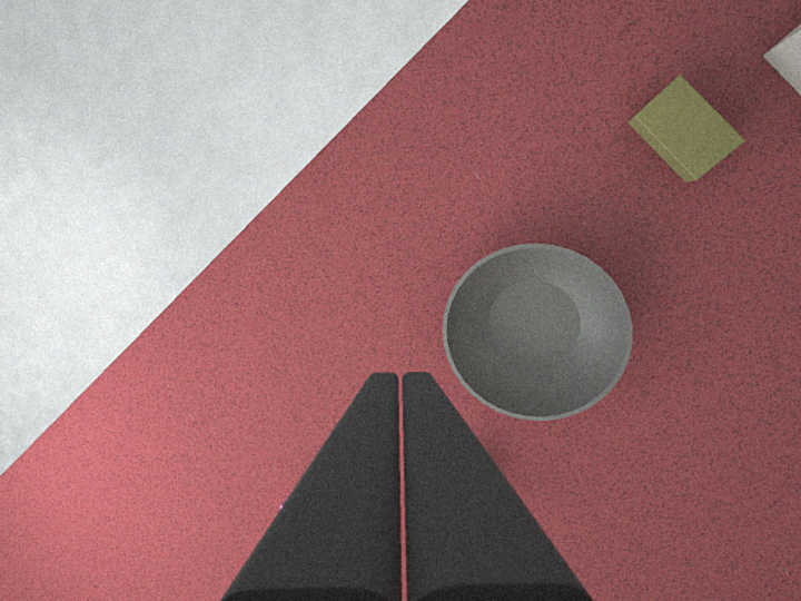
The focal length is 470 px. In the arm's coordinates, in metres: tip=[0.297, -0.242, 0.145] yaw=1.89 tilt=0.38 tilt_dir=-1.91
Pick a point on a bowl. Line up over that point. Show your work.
Bowl: at (537, 332)
Where the gripper would land: (500, 267)
Offset right in the picture: about 0.027 m
Offset up in the picture: about -0.049 m
Picture right, in the arm's axes = (cos(yaw), sin(yaw)) = (cos(1.89), sin(1.89)) = (-0.314, 0.949)
Picture up, in the arm's axes = (-sin(yaw), cos(yaw)) = (-0.949, -0.314)
Move = offset right * picture right + offset up * picture up = 0.027 * (-0.314, 0.949) + (-0.049) * (-0.949, -0.314) = (0.038, 0.041) m
Target = tip + move = (0.297, -0.242) + (0.038, 0.041) = (0.335, -0.201) m
Distance to move = sqrt(0.038^2 + 0.041^2) = 0.056 m
Lined up before moving (within 0.02 m)? 0.056 >= 0.02, so no
